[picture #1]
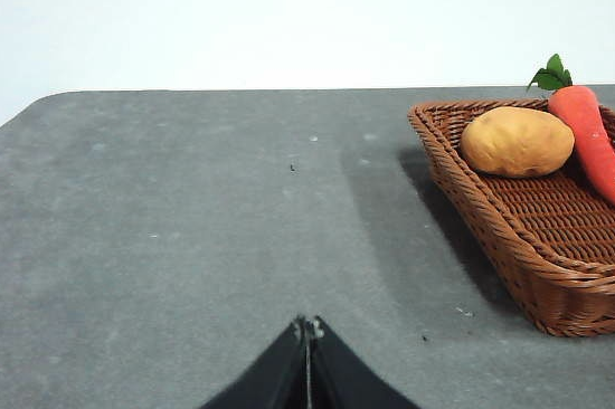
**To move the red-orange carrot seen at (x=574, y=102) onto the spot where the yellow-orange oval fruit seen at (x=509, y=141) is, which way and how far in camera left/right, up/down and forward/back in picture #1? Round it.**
7 cm left, then 4 cm down, then 2 cm back

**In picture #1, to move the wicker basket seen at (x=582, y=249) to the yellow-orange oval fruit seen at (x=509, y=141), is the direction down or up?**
up

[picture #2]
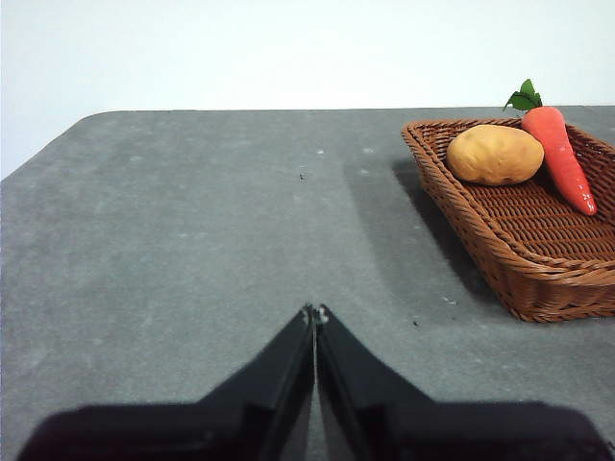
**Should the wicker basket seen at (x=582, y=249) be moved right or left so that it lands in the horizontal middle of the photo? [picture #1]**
left

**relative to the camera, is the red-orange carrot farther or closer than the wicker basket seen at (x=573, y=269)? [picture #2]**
farther

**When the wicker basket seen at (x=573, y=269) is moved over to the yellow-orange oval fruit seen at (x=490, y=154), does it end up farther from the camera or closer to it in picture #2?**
farther

